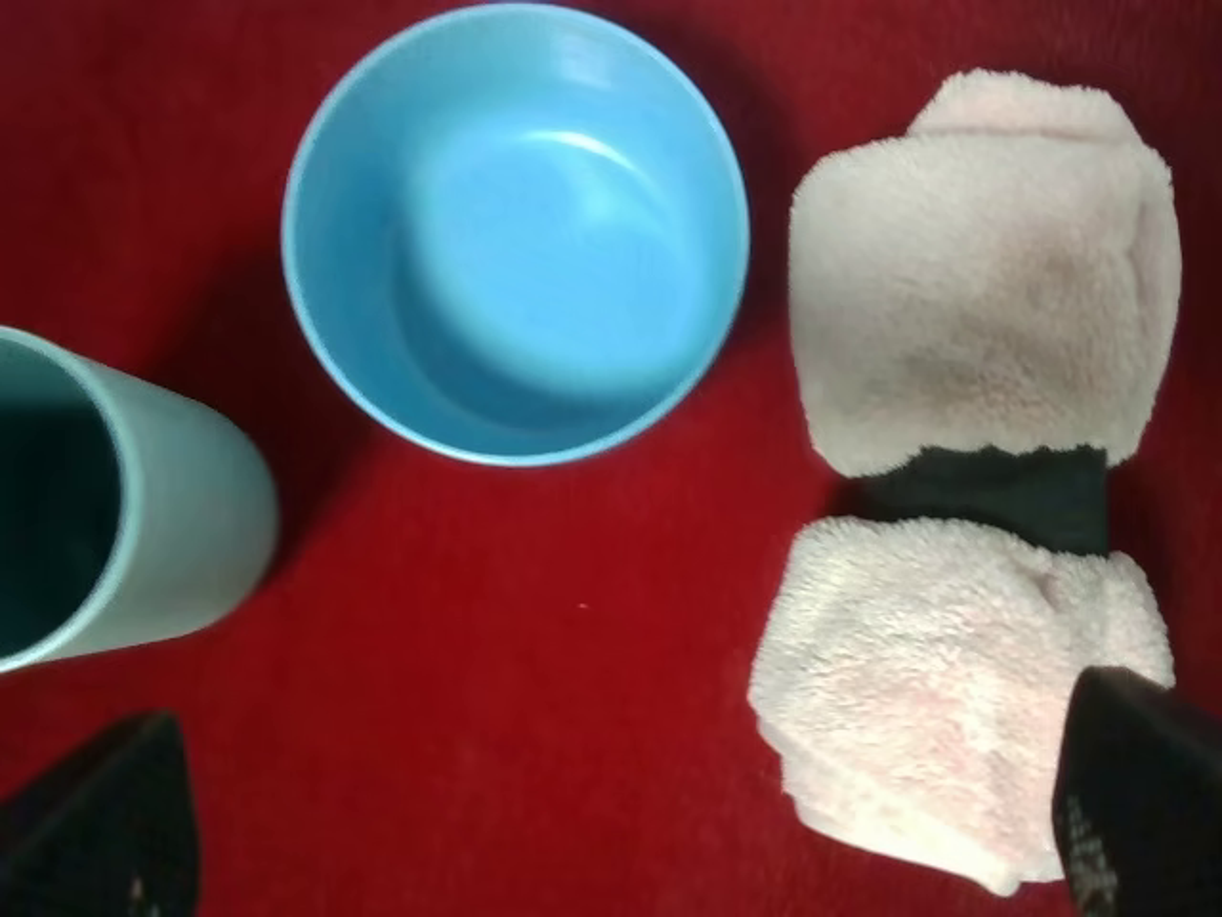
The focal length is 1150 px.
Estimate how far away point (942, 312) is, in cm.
27.6
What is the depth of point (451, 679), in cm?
32.4
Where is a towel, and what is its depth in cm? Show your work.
Location: (927, 644)
Endpoints: (902, 858), (1009, 533)
Size in the image = √((1009 - 902)² + (858 - 533)²) = 342 px
Actual size ≈ 8.1 cm
Distance from the camera = focal length · actual size / size in the image = 1150 · 8.1 / 342 = 27.2 cm
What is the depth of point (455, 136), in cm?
33.0
